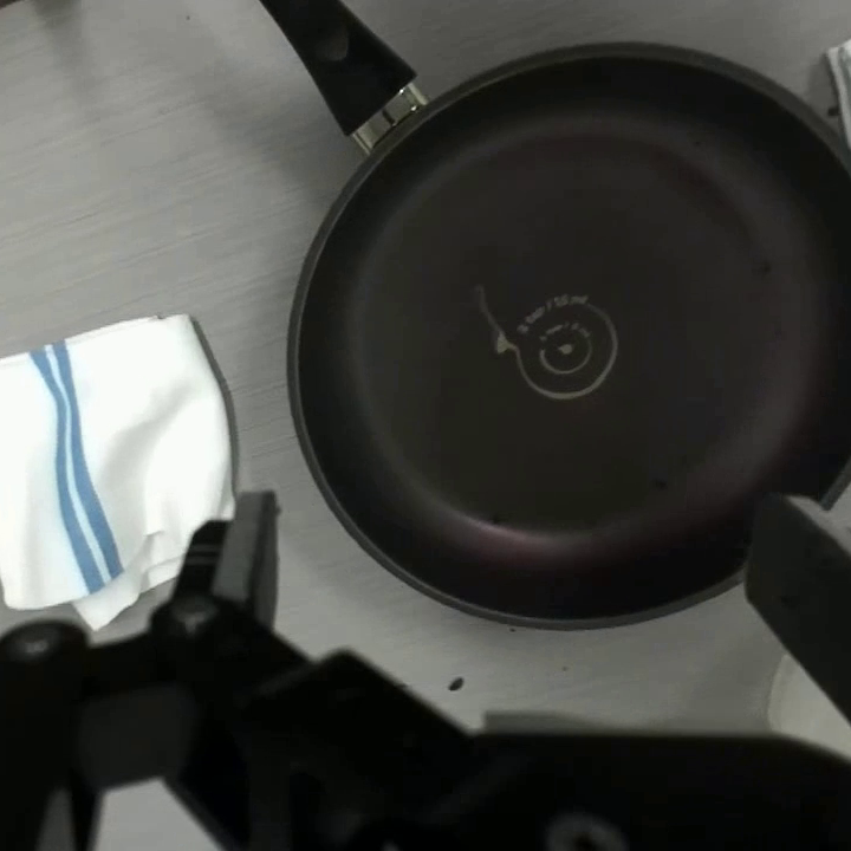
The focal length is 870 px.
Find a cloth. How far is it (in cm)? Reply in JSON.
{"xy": [85, 462], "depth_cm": 47.6}
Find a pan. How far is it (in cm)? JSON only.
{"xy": [595, 331], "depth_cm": 47.5}
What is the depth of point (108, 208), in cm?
47.7
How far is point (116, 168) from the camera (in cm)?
46.9
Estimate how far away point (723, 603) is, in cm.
53.6
